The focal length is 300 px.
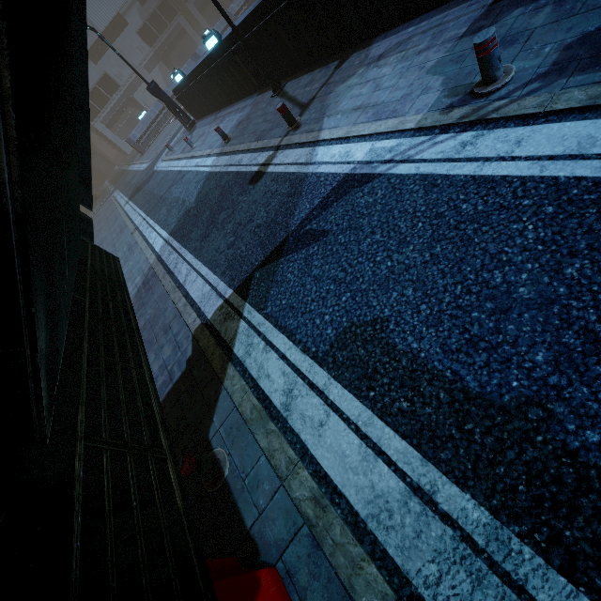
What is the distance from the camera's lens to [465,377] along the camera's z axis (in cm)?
245

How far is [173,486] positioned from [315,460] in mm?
1846

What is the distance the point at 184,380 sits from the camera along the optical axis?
5000 millimetres

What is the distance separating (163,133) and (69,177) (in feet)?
112

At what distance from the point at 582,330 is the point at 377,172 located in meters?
3.34

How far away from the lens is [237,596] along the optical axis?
2.20 metres

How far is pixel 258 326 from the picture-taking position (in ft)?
14.9

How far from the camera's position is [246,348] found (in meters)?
4.46

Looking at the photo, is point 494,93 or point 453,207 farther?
point 494,93

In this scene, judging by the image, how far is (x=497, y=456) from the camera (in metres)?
2.08

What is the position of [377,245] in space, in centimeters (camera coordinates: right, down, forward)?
(98, -69, 379)

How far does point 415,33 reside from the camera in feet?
19.8

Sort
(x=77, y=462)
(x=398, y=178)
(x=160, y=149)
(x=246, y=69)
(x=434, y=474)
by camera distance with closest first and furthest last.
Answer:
(x=77, y=462) < (x=434, y=474) < (x=398, y=178) < (x=246, y=69) < (x=160, y=149)

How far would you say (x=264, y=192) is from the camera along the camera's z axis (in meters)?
6.89

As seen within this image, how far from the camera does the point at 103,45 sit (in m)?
49.2

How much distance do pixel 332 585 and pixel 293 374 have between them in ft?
6.18

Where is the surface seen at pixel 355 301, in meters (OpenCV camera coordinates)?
(0.65, 0.02, 3.57)

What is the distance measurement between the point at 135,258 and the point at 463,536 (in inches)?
486

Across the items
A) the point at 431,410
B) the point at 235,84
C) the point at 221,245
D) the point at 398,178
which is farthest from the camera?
the point at 235,84

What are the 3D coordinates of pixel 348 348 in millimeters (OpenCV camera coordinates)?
(532, 532, 3303)

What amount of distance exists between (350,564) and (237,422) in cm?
194

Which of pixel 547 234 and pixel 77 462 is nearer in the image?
pixel 77 462

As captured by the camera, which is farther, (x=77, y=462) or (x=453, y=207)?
(x=453, y=207)
